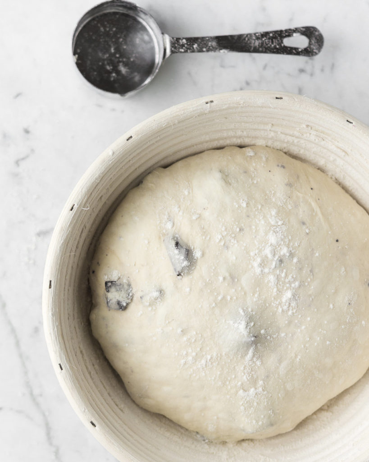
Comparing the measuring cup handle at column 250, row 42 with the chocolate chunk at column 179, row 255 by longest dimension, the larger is the measuring cup handle.
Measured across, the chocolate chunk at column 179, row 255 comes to 0.013 metres.
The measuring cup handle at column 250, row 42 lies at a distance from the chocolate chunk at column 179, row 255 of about 0.146 metres.
